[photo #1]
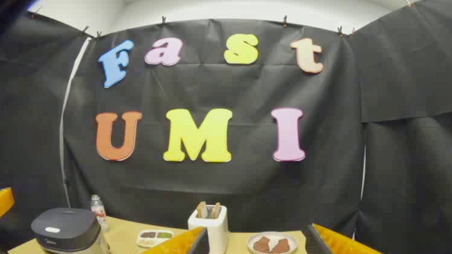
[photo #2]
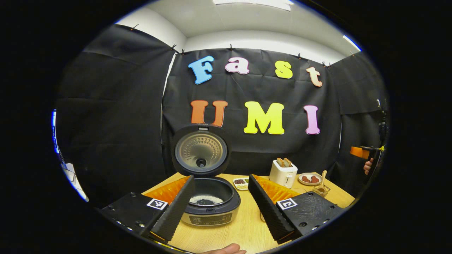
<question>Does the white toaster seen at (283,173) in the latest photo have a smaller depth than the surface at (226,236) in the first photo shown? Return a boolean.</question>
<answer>true</answer>
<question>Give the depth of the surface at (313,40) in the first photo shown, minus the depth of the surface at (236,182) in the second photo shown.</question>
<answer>21.2 in</answer>
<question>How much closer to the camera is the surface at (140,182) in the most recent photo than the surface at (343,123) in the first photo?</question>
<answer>12.0 in</answer>
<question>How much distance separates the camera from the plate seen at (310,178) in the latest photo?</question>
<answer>20.4 in</answer>
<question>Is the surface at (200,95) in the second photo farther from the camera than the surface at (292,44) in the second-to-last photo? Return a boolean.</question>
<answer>false</answer>
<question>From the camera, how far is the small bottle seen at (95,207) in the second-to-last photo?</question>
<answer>25.8 in</answer>
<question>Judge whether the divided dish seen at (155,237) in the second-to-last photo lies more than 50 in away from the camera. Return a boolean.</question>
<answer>false</answer>
